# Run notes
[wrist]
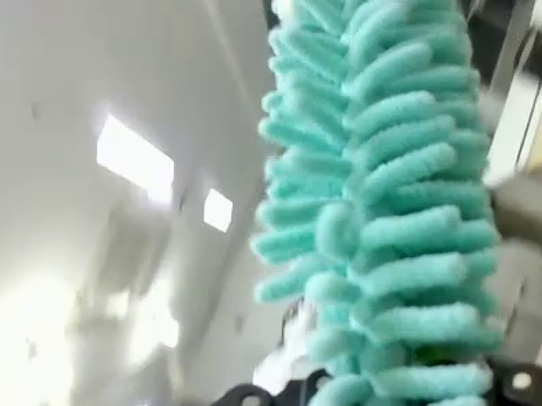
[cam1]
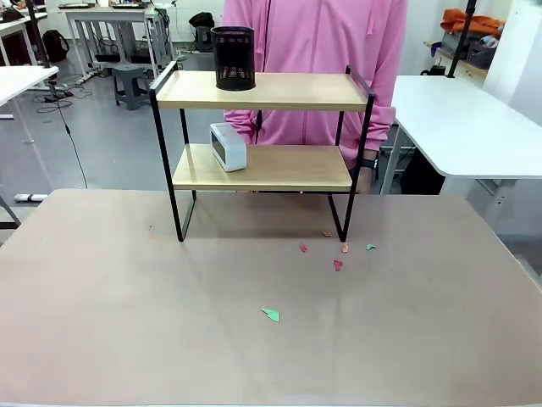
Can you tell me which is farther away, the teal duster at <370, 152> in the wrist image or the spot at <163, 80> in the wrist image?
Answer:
The spot at <163, 80> in the wrist image, it's more distant.
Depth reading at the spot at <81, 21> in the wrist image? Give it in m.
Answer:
I'd estimate 1.77m.
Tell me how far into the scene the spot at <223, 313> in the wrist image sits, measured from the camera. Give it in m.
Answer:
It's 4.17m away.
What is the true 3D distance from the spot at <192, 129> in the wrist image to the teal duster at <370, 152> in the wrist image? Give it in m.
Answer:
The distance is about 2.75m.
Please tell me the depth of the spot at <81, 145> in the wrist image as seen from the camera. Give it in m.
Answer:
Roughly 2.04m from the viewpoint.
